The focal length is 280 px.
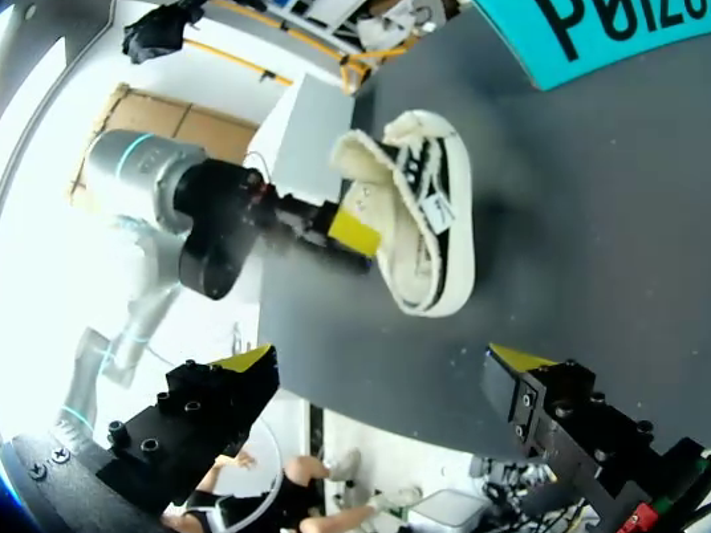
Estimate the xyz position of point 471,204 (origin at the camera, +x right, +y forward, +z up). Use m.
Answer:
(0.124, 0.279, 0.066)

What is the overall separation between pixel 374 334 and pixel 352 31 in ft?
8.80

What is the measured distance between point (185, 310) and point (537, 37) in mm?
1655

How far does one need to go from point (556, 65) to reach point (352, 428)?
68.59 inches

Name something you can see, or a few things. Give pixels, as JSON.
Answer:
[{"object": "shoe", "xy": [422, 243]}]

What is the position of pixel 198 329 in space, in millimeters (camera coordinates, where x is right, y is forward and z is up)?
(-862, 1339, -348)

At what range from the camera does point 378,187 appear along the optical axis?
0.981 feet

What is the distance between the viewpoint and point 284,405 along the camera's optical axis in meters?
1.59

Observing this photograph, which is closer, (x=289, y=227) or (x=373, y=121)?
(x=289, y=227)

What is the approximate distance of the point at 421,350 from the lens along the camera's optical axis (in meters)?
0.30

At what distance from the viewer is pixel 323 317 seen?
1.583 ft

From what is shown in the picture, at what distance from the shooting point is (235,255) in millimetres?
223

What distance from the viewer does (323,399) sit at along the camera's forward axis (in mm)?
438

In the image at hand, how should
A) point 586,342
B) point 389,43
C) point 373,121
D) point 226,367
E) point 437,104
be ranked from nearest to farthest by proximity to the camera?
point 226,367
point 586,342
point 437,104
point 373,121
point 389,43

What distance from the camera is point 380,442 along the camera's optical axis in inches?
49.81

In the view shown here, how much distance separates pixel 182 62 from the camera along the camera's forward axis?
1351mm

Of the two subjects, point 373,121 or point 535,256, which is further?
point 373,121

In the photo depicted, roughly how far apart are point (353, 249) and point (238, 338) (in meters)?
1.41
